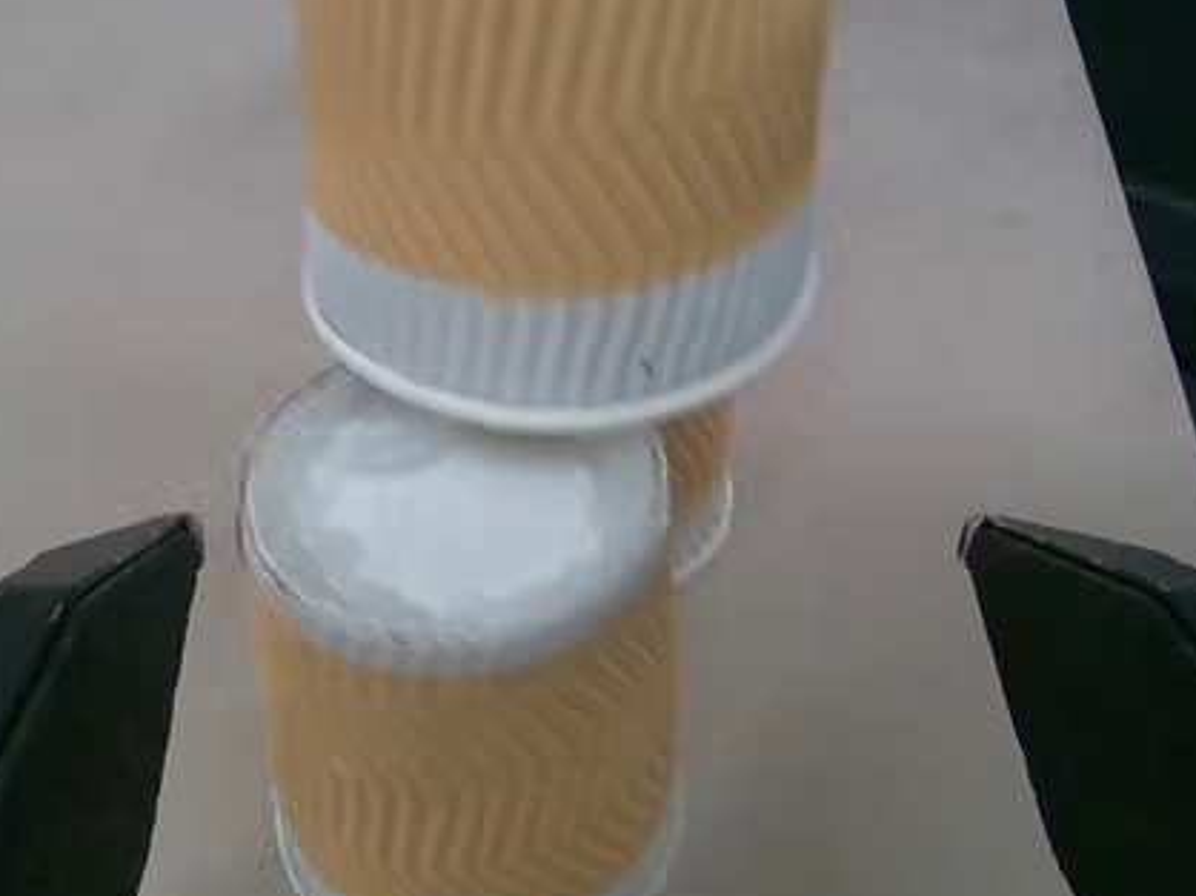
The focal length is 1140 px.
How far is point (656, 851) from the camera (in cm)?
18.2
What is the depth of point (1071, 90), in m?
0.346
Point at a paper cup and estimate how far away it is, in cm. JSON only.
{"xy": [462, 582], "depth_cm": 12.5}
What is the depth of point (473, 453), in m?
0.137
